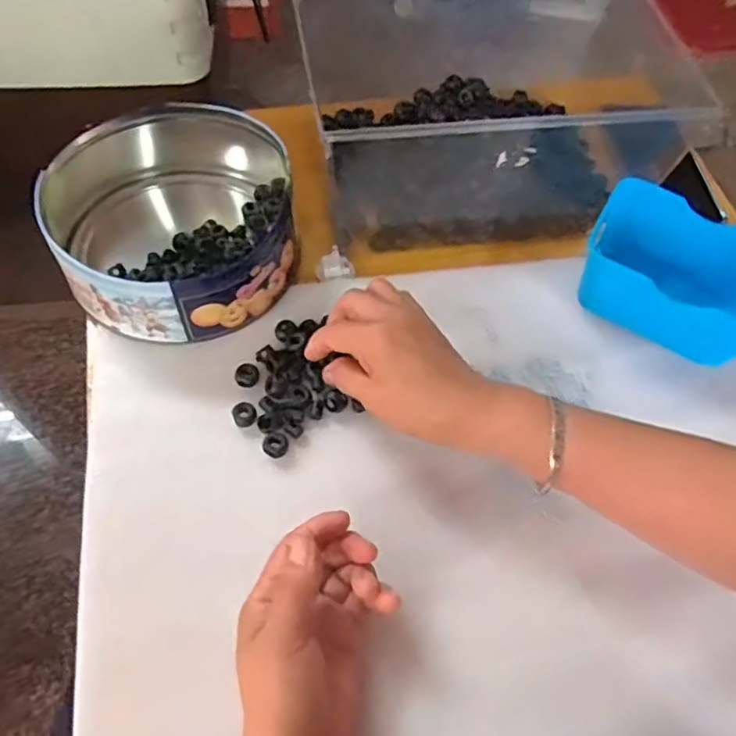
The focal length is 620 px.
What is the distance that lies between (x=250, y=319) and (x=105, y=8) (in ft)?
1.917

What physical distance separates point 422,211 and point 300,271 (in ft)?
0.388

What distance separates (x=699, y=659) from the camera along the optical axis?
375mm

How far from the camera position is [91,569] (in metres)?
0.374

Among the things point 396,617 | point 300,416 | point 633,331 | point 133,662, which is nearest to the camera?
point 133,662

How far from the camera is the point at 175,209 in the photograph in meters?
0.565

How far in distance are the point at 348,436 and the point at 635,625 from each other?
8.71 inches

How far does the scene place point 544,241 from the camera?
538 millimetres

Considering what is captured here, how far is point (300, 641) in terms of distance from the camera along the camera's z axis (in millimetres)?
326

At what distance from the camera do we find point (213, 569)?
39.6cm

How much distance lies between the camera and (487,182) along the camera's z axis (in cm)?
54.6

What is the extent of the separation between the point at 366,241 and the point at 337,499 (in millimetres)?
227

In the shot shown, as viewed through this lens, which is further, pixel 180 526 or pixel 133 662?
pixel 180 526

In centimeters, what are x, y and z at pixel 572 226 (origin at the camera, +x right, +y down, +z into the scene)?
(17.7, -12.3, 54.1)

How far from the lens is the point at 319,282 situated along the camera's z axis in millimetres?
523

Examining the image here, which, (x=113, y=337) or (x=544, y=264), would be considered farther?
(x=544, y=264)

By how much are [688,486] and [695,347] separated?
7.03 inches

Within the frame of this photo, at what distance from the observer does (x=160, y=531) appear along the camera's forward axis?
1.302ft

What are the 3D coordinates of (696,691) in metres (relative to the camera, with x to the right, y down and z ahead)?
(0.195, 0.192, 0.371)

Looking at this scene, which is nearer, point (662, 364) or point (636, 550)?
point (636, 550)

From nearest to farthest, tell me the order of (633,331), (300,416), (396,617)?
(396,617) < (300,416) < (633,331)

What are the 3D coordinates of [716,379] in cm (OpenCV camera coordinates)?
(27.1, 0.9, 48.6)

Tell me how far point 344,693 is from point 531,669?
125mm
